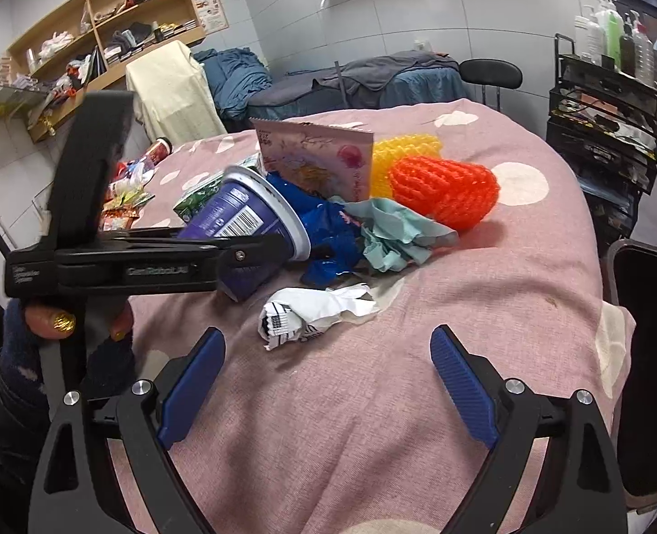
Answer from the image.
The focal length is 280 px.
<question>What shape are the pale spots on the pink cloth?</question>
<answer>They are rounded, roughly oval spots.</answer>
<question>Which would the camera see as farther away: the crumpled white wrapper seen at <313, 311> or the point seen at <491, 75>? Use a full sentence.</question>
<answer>In terms of distance to the camera, between the crumpled white wrapper seen at <313, 311> and the point seen at <491, 75> the larger belongs to the point seen at <491, 75>.</answer>
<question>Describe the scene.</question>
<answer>A pile of empty packaging and crumpled wrappers sits on a pink cloth with pale spots, along with yellow and orange netting. Gripper jaws with blue pads reach in from the bottom, and another black gripper is held at the left. Behind are tiled walls, wooden shelves and a black rack of bottles.</answer>
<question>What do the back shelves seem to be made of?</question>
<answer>Light brown wood</answer>
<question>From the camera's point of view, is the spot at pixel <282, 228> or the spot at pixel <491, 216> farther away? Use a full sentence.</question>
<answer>Between the spot at pixel <491, 216> and the spot at pixel <282, 228>, the more distant from the lens is the spot at pixel <491, 216>.</answer>
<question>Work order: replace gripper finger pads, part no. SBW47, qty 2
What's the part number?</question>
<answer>SBW47</answer>
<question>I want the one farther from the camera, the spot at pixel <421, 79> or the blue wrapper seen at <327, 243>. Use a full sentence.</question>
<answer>From the camera's viewpoint, the farther of the spot at pixel <421, 79> and the blue wrapper seen at <327, 243> is the spot at pixel <421, 79>.</answer>
